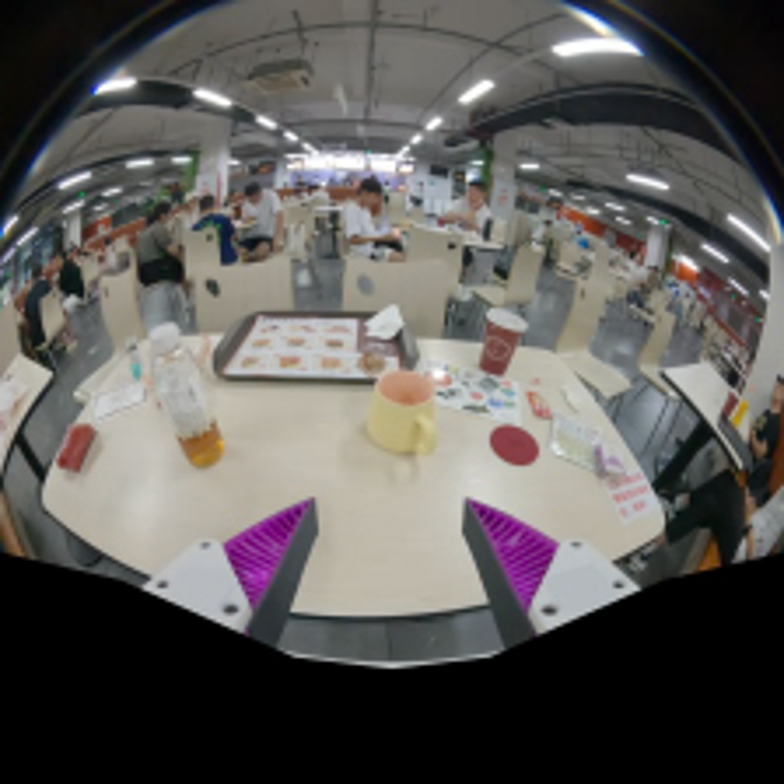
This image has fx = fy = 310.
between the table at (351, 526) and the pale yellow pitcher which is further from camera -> the pale yellow pitcher
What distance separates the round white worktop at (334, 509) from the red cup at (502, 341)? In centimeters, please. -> 45.3 cm
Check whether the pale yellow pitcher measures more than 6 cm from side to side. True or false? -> true
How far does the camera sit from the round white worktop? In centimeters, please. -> 36.2 cm
